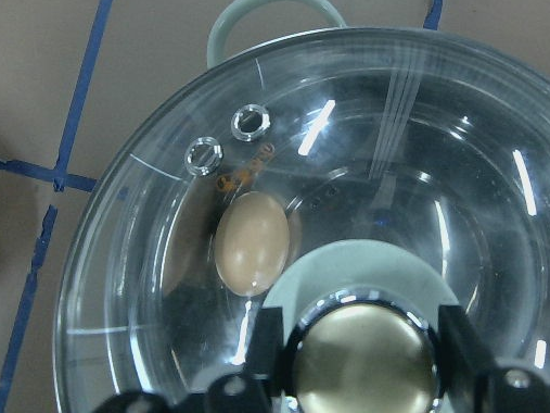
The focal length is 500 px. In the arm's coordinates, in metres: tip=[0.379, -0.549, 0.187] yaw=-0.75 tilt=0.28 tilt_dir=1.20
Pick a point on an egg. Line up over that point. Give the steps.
Egg: pixel (251, 239)
Where the gripper would land: (360, 337)
Gap right in the picture: about -0.063 m
Gap up in the picture: about 0.031 m
Picture right, in the arm's axes = (cos(yaw), sin(yaw)) = (cos(-0.75), sin(-0.75)) = (0.732, -0.682)
Picture up, in the arm's axes = (-sin(yaw), cos(yaw)) = (0.682, 0.732)
Move = gap right * picture right + gap up * picture up = -0.063 * (0.732, -0.682) + 0.031 * (0.682, 0.732) = (-0.025, 0.066) m
New position = tip + move = (0.379, -0.549) + (-0.025, 0.066) = (0.354, -0.483) m
Distance to move = sqrt((-0.025)^2 + 0.066^2) = 0.071 m
Lined up before the move (within 0.02 m)? 0.071 >= 0.02, so no
